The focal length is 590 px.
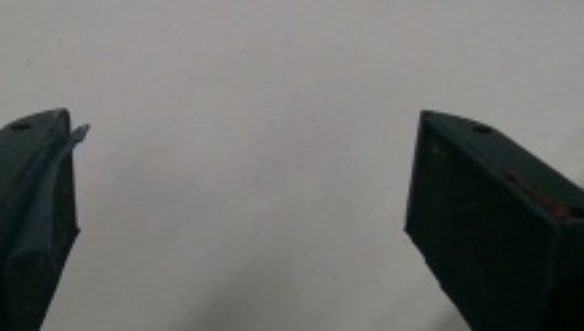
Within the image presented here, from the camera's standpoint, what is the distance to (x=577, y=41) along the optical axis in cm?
18.6

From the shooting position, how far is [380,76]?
173 millimetres

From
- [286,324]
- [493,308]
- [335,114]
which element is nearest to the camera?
[493,308]

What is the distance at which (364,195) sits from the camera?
0.511ft

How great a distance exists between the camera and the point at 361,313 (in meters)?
0.142

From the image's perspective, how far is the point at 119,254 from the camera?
141mm

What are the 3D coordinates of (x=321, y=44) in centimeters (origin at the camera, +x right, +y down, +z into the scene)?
(0.8, -3.6, 17.7)

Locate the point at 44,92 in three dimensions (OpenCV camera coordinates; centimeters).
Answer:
(-7.1, -2.1, 15.9)

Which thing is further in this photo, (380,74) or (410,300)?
(380,74)

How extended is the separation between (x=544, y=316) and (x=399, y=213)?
0.253 ft

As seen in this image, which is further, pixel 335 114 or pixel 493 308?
pixel 335 114

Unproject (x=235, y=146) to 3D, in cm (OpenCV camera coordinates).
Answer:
(-1.6, -0.5, 15.8)

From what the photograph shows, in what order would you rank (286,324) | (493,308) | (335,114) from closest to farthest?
(493,308), (286,324), (335,114)

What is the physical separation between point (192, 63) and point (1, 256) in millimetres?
111

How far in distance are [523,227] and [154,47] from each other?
0.122 m

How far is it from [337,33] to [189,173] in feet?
0.210

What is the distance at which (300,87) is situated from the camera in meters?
0.169

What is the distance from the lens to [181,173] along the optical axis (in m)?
0.153

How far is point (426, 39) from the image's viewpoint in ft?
0.594

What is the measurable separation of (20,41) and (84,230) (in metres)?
0.066

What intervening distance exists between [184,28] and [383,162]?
0.071 m

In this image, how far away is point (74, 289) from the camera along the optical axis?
13.6 cm

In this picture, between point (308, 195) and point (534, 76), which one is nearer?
point (308, 195)
